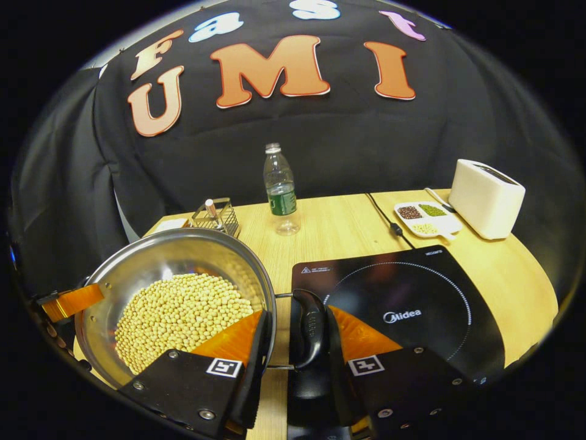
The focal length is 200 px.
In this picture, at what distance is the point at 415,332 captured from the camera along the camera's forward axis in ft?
0.500

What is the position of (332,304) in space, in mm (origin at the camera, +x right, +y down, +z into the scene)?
(49, 118, 217)

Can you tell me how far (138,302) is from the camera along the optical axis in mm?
188

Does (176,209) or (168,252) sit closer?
(168,252)

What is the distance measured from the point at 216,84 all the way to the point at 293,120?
290mm

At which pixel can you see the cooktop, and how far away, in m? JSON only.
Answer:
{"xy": [398, 308], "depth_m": 0.189}

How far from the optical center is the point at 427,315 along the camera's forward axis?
166 millimetres

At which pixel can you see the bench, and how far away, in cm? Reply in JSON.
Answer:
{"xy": [340, 227], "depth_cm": 45.3}

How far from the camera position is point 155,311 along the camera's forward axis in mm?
182

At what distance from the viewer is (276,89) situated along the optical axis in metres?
0.454

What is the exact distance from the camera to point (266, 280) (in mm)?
156

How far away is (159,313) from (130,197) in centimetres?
60.5

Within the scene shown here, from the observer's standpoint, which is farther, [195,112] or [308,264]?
[195,112]

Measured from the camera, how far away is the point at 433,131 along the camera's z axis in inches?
19.19

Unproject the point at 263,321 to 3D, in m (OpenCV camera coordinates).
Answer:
(-0.021, 0.080, 0.118)

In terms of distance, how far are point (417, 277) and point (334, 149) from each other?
481 millimetres

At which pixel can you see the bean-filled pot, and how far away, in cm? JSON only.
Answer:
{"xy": [169, 306], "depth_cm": 19.3}

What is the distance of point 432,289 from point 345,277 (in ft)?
0.426

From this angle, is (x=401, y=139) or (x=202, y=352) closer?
(x=202, y=352)

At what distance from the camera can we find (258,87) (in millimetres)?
447
